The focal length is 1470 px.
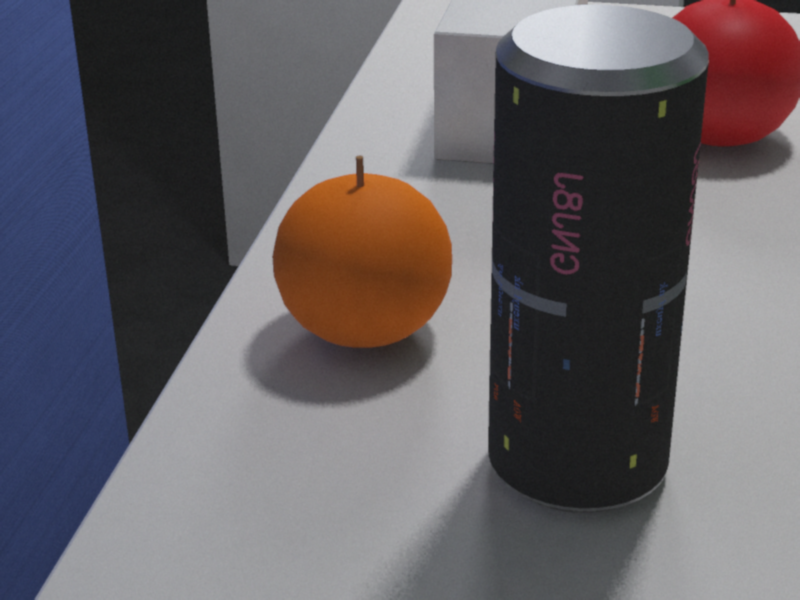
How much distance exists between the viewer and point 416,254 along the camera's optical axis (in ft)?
1.527

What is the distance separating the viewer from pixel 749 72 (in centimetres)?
58.6

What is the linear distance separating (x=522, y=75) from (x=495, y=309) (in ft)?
0.238

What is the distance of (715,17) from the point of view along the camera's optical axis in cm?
59.4

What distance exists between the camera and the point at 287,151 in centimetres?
193.6

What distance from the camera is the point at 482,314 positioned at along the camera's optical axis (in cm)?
51.1

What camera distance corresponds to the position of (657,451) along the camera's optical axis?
1.354ft

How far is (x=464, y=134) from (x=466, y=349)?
0.472 feet

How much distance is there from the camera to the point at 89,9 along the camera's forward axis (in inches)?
116.37

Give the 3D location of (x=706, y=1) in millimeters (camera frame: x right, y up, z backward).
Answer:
(127, 123, -609)

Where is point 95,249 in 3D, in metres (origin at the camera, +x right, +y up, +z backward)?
(-0.192, 0.032, -0.930)

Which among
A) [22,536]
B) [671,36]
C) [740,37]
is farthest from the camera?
[22,536]

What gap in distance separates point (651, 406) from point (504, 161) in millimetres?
81

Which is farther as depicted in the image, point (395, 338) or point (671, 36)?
point (395, 338)

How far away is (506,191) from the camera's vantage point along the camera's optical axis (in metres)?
0.378

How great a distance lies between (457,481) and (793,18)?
0.421 metres

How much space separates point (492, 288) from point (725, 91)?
0.747ft

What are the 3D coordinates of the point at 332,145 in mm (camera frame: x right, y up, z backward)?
(-29, 66, -632)

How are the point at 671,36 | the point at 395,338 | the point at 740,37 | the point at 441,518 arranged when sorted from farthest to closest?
the point at 740,37 → the point at 395,338 → the point at 441,518 → the point at 671,36

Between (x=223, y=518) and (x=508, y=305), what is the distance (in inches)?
4.04

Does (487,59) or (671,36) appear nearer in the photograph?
(671,36)

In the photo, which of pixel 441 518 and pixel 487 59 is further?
pixel 487 59

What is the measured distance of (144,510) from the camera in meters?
0.422
